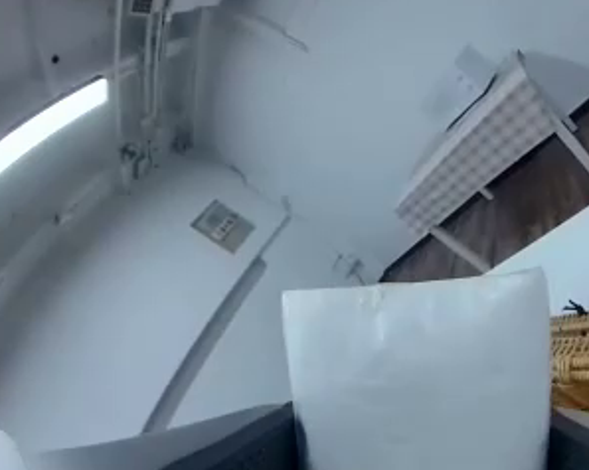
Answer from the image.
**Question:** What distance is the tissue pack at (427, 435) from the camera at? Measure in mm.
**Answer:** Depth: 55 millimetres.

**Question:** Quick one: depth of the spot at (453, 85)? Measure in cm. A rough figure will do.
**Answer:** 136 centimetres, roughly.

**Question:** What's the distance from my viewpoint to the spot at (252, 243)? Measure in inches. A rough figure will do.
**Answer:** The depth is 131 inches.

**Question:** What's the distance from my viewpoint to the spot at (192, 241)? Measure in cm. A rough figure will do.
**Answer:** Roughly 314 centimetres from the viewpoint.

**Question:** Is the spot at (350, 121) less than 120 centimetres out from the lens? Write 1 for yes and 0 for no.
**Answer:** 0

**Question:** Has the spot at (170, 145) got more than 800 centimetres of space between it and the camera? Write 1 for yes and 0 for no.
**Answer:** 0

